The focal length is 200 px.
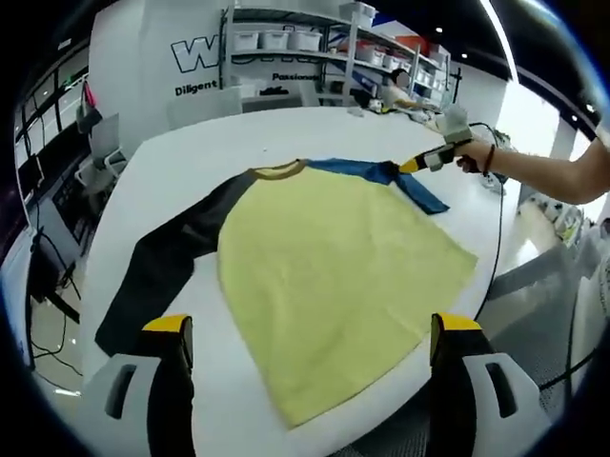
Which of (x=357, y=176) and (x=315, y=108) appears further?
(x=315, y=108)

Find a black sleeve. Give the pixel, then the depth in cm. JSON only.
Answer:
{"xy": [162, 266], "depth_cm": 22.1}

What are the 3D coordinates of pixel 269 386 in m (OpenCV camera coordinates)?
(-0.038, 0.151, 0.147)

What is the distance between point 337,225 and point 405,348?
0.20 m

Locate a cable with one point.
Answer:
(499,237)

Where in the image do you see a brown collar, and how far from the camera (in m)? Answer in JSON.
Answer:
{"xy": [276, 170], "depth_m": 0.424}

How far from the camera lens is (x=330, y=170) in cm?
44.0

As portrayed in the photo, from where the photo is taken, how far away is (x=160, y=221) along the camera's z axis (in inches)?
11.69

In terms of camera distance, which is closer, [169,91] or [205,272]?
[205,272]

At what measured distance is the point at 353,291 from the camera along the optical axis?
23.0cm

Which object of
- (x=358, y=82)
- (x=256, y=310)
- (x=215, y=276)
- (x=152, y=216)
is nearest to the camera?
(x=256, y=310)

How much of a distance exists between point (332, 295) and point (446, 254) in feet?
0.70

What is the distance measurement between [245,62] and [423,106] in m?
2.20

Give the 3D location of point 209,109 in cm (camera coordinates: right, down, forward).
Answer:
(-57.8, -68.5, 91.4)

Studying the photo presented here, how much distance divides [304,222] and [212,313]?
18.7cm

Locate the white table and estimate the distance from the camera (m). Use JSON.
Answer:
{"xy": [191, 143], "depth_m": 0.585}

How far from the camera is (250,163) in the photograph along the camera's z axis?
460mm

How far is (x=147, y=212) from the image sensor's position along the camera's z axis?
0.31 metres

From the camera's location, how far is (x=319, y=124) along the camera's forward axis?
766 millimetres

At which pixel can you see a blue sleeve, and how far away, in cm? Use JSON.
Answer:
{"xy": [382, 177], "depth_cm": 43.6}

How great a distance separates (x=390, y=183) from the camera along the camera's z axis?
426 millimetres

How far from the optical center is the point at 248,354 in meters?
0.17
